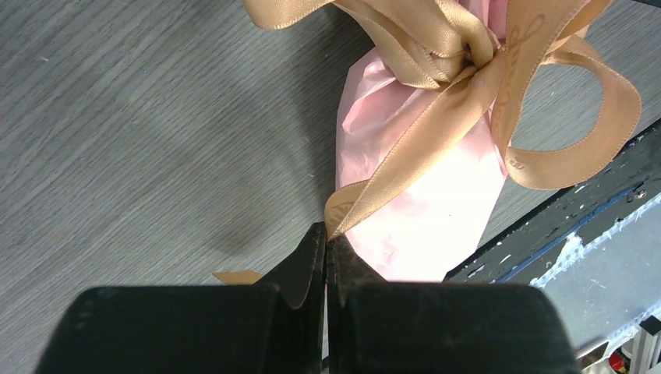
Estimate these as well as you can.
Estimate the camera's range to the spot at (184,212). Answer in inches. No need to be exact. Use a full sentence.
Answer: The estimated depth of the spot at (184,212) from the camera is 7 inches.
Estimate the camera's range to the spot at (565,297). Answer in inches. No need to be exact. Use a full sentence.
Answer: The estimated depth of the spot at (565,297) from the camera is 17 inches.
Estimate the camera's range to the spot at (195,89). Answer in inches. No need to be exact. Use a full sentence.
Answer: The estimated depth of the spot at (195,89) from the camera is 6 inches.
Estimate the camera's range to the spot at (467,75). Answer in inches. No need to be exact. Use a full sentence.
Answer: The estimated depth of the spot at (467,75) from the camera is 5 inches.
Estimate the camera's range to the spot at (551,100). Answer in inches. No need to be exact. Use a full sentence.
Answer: The estimated depth of the spot at (551,100) from the camera is 9 inches.
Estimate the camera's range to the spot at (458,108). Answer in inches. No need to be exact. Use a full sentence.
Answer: The estimated depth of the spot at (458,108) from the camera is 5 inches.
